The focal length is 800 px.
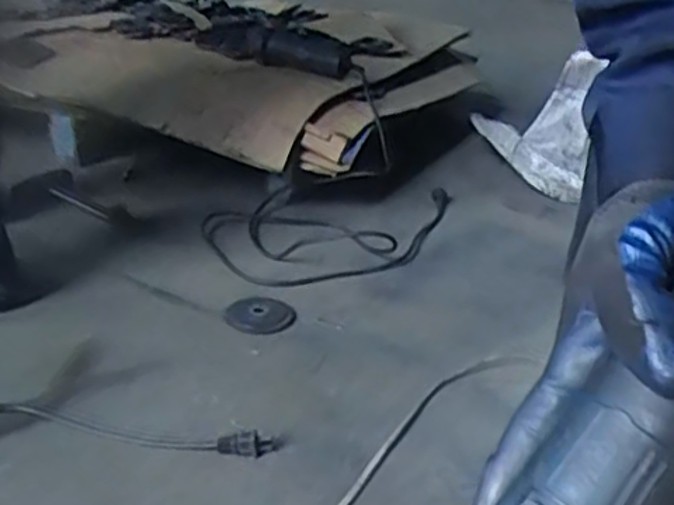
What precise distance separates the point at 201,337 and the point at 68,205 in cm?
57.3

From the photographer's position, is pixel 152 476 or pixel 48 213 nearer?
pixel 152 476

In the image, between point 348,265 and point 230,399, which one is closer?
point 230,399

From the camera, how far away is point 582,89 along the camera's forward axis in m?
1.572

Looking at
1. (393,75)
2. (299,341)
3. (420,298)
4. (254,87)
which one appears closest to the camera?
(299,341)

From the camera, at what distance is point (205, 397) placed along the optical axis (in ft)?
3.145

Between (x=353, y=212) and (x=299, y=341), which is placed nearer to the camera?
(x=299, y=341)

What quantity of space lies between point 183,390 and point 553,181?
0.973 meters

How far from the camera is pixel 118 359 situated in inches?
41.97

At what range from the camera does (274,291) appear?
47.91 inches

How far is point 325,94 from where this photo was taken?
1.525 m

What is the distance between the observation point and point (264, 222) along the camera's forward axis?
1.466 metres

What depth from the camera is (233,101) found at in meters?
1.529

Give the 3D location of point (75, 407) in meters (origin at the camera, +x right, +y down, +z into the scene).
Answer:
(-0.312, 0.185, 0.959)

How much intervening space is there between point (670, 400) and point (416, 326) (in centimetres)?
84.4

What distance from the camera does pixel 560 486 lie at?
31.1cm

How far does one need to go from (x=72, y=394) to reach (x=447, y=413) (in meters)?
0.457

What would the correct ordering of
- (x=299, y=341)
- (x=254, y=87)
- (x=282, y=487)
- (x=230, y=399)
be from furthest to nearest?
(x=254, y=87)
(x=299, y=341)
(x=230, y=399)
(x=282, y=487)

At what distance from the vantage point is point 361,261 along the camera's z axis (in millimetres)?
1310

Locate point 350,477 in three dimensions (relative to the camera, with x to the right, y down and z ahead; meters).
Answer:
(0.014, 0.237, 0.845)

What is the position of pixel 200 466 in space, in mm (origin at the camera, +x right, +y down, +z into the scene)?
(-145, 227, 855)

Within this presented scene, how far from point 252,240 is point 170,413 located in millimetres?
505

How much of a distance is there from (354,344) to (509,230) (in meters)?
0.563
